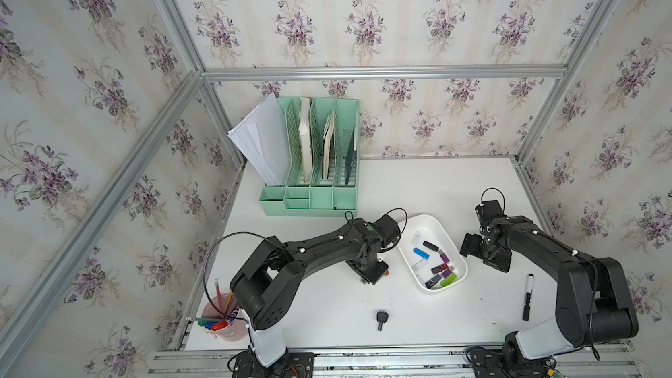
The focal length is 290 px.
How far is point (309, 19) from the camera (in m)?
0.87
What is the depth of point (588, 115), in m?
0.93
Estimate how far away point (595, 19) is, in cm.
84.1
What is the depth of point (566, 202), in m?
1.03
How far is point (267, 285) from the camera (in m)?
0.49
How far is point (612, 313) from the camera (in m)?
0.45
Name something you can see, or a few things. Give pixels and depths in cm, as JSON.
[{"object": "white paper stack", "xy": [261, 136], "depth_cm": 96.5}, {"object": "beige notebook in organizer", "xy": [327, 152], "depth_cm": 104.3}, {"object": "green desk file organizer", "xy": [323, 132], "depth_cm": 100.8}, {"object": "black car key", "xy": [381, 316], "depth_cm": 79.5}, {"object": "white book in organizer", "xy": [304, 128], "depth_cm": 94.1}]
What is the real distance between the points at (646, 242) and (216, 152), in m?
1.34
